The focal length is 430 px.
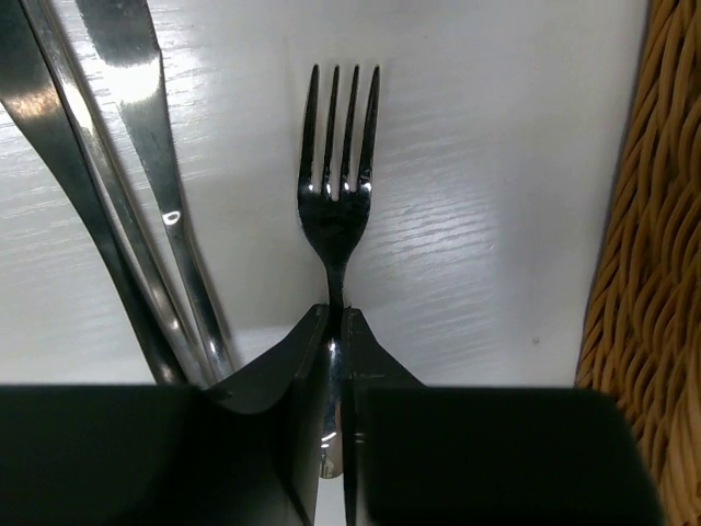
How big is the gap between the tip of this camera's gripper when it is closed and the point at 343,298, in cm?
0.7

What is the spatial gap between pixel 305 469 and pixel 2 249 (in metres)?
0.10

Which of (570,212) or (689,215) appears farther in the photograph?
(570,212)

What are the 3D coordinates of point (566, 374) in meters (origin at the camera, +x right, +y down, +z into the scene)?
(0.097, 0.048, 0.192)

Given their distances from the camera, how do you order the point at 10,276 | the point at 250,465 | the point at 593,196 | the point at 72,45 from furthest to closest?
the point at 593,196 → the point at 10,276 → the point at 72,45 → the point at 250,465

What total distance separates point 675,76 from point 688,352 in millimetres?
80

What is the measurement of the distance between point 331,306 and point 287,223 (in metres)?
0.03

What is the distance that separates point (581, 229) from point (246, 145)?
4.82 inches

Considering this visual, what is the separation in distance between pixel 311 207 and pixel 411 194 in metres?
0.03

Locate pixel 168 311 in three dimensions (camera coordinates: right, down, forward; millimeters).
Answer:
(-58, 14, 137)

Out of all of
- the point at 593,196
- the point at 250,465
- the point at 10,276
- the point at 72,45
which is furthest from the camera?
the point at 593,196

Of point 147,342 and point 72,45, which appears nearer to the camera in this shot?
point 72,45

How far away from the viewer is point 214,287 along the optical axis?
0.452 ft

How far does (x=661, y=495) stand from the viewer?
0.15 meters

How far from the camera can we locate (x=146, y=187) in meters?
0.12

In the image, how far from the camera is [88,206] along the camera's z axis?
119mm

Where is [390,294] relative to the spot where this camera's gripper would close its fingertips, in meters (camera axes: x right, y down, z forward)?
(0.020, -0.007, 0.004)

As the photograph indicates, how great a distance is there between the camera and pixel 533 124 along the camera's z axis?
0.14 metres

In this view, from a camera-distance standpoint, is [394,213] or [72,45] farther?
[394,213]

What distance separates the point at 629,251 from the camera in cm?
14.8

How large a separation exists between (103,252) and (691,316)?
0.17 m

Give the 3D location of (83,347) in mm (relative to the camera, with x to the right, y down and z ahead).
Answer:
(-86, 26, 138)

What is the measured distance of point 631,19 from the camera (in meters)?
0.13

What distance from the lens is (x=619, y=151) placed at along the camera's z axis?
147mm

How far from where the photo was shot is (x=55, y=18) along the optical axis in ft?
0.33

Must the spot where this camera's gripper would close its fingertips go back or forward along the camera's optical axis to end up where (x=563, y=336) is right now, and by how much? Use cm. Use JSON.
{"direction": "forward", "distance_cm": 3.2}

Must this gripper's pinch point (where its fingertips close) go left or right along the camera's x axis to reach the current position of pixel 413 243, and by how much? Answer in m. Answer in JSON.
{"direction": "right", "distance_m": 0.027}
